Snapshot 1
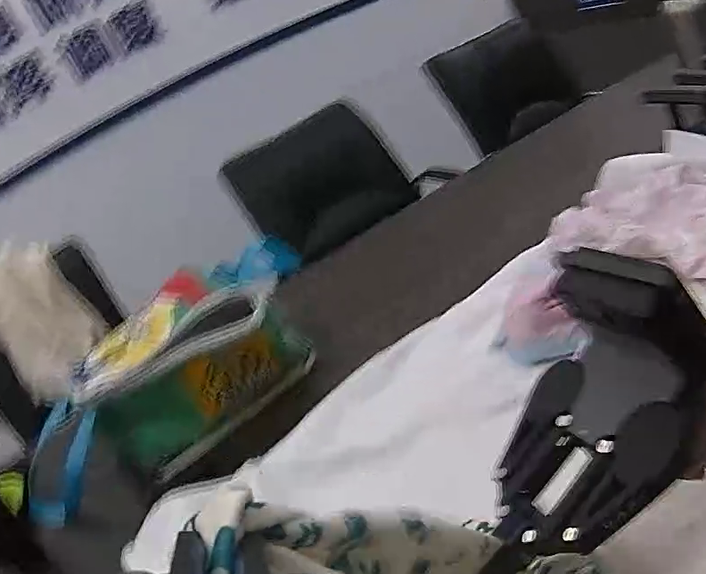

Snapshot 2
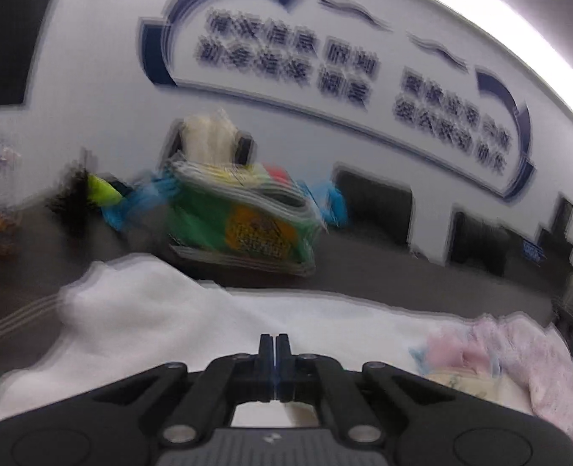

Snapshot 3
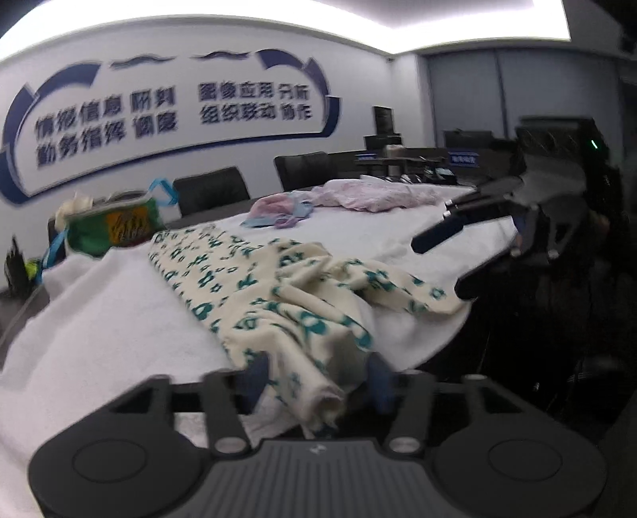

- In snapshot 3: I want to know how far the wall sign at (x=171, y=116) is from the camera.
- approximately 87 in
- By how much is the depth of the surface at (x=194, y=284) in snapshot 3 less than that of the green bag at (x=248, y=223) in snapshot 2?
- 10 in
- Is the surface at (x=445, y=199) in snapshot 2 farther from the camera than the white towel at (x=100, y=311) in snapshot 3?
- yes
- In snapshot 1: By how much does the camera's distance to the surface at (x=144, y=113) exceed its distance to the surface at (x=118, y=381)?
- approximately 73 in
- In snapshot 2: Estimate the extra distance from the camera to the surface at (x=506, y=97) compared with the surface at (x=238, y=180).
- approximately 73 in
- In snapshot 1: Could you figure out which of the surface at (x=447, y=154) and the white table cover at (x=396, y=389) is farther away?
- the surface at (x=447, y=154)
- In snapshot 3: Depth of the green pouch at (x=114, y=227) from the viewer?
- approximately 26 in
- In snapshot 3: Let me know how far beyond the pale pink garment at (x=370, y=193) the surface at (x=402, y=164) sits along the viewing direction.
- approximately 15 in
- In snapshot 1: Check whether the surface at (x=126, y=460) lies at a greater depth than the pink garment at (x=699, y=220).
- yes
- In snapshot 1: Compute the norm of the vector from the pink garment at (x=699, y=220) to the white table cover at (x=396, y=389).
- approximately 18 in
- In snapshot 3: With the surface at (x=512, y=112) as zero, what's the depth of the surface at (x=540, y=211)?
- approximately -111 in
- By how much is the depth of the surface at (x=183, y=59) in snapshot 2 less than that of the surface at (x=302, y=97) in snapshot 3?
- 35 in
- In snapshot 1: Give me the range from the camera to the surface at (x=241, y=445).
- approximately 32 in
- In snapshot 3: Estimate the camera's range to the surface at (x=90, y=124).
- approximately 68 in
